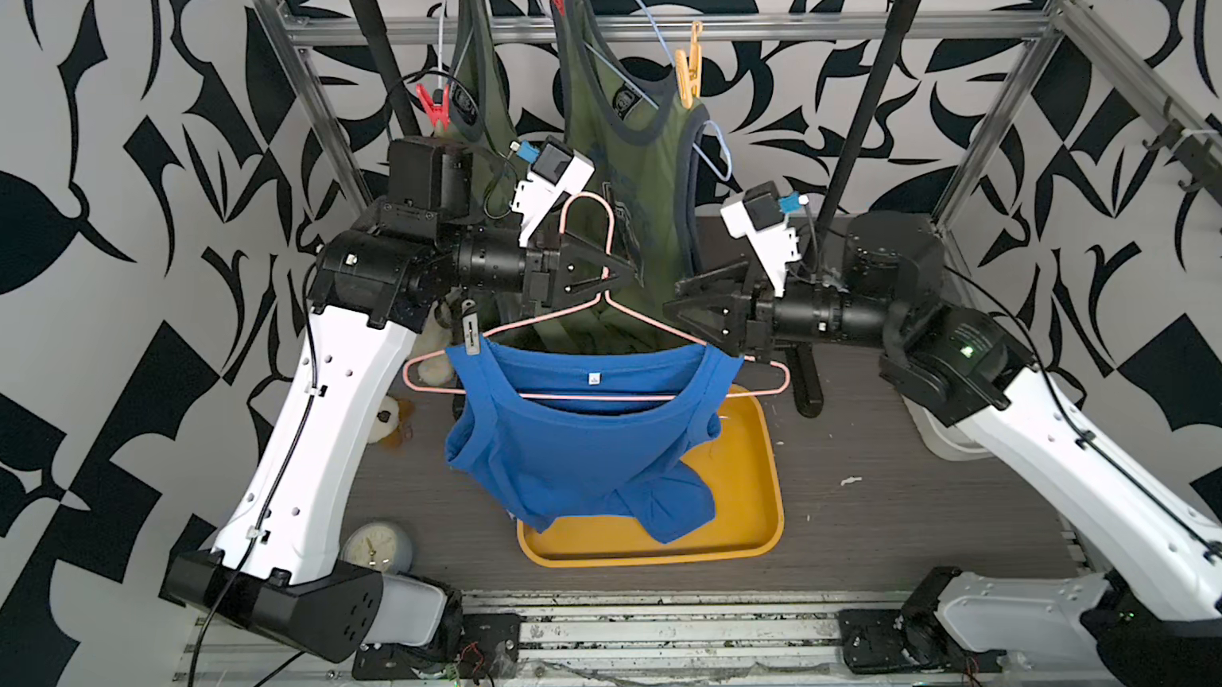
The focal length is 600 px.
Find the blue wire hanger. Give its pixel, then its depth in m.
(712, 145), 1.158 m
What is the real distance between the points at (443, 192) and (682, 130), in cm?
25.4
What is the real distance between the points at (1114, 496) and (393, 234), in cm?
55.9
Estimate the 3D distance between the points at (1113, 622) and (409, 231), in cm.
62.4
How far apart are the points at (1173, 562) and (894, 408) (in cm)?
57.9
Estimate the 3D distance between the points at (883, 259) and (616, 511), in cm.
56.5
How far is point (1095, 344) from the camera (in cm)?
87.8
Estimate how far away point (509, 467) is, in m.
0.732
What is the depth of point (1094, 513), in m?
0.422
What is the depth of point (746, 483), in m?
0.886
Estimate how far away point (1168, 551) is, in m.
0.395
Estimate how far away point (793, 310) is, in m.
0.520
